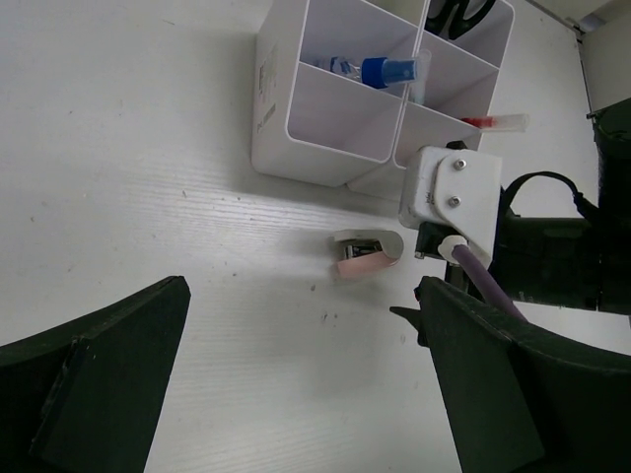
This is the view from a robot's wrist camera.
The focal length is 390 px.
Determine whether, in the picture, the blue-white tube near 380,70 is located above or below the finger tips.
The blue-white tube near 380,70 appears above the finger tips in the picture.
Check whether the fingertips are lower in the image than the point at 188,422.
No.
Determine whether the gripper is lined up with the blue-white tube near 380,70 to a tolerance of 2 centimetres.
no
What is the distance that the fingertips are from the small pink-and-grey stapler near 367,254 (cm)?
Approximately 19.8 centimetres.
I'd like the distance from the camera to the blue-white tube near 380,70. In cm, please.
Roughly 28.2 centimetres.
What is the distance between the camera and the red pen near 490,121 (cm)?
Estimated at 33.2 centimetres.
